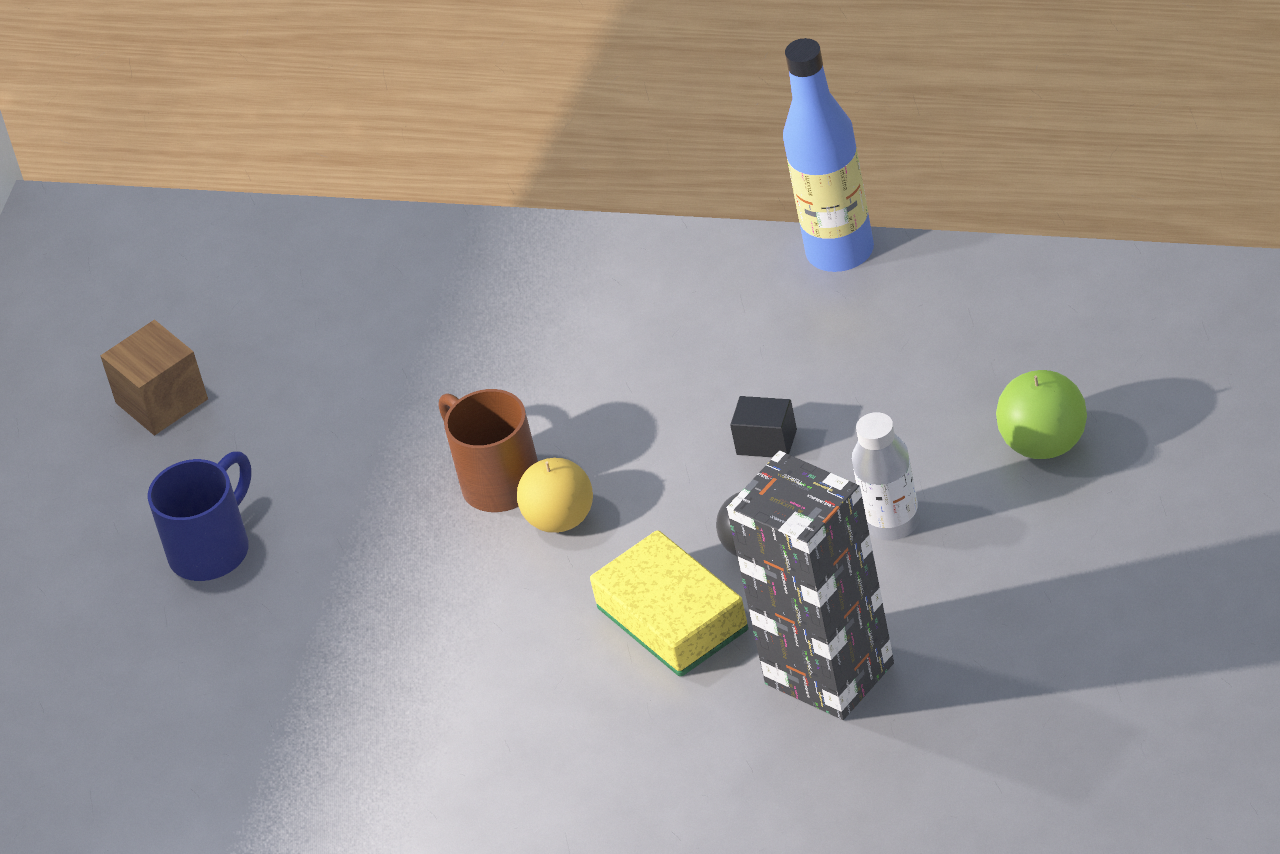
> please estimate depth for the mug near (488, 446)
4.50 m.
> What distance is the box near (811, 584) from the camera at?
4.22 m.
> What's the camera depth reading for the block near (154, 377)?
4.65 m.
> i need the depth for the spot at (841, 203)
4.64 m.
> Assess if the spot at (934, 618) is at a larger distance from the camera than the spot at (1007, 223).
No.
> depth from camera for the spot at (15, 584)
4.59 m.
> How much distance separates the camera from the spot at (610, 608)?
4.43 m.
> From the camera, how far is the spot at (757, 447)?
4.54 m.
